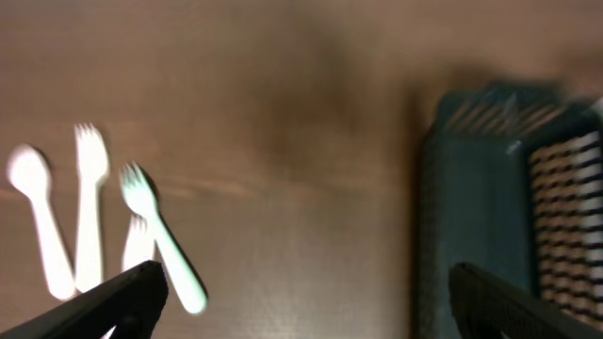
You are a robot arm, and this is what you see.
Q1. Is the left half of the image free of the part of the dark basket located at <433, 217>?
A1. yes

Q2. Measuring the gap starting at the gripper and ending at the white spoon located at <33, 201>, which direction would the ruler point, from the camera's view, right or left?
A2. left

